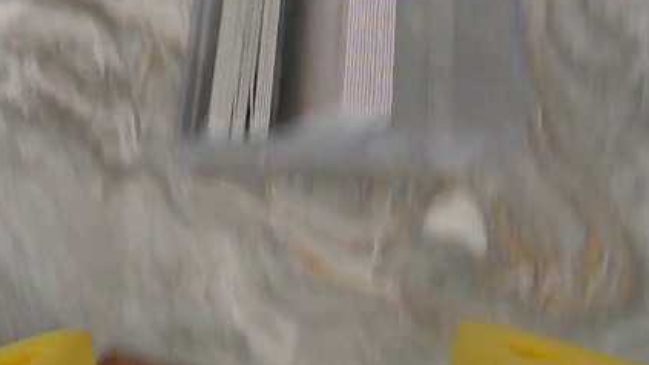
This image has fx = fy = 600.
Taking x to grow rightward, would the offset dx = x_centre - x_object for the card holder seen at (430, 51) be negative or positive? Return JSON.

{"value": "negative"}

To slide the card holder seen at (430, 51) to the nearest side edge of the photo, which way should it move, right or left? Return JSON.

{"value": "right"}

